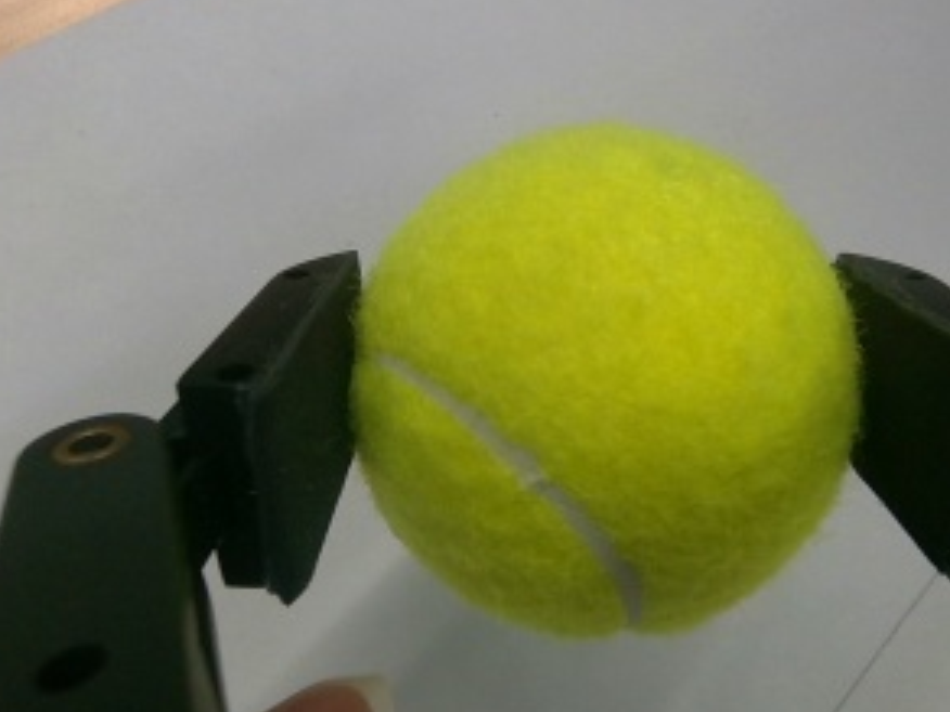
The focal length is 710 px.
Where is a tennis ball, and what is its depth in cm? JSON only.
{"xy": [603, 369], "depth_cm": 7.9}
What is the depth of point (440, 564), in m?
0.094
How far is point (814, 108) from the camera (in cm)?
24.9
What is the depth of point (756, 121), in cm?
24.3
